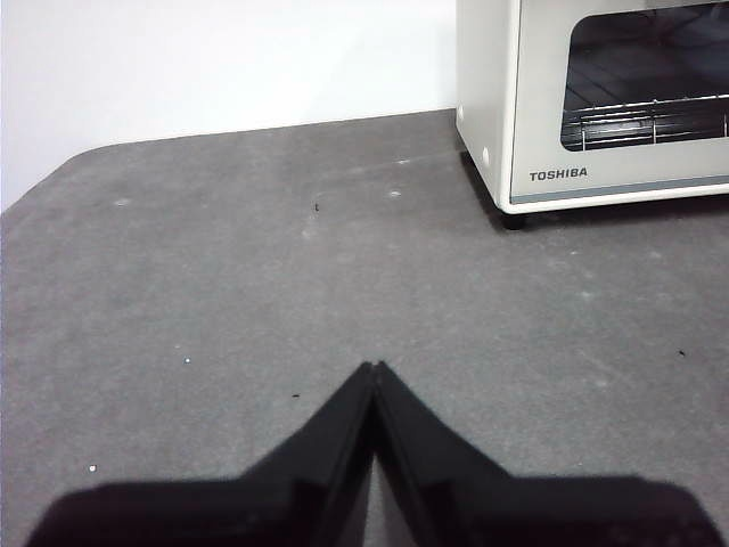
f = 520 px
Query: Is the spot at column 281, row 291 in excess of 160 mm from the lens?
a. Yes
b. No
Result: a. Yes
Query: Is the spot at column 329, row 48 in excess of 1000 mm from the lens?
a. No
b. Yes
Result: a. No
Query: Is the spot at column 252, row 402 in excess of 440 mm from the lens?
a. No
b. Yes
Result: a. No
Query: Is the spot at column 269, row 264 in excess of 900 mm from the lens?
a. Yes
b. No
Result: b. No
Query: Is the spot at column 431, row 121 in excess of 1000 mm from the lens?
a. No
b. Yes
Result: a. No
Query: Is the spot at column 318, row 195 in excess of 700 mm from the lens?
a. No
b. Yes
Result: a. No
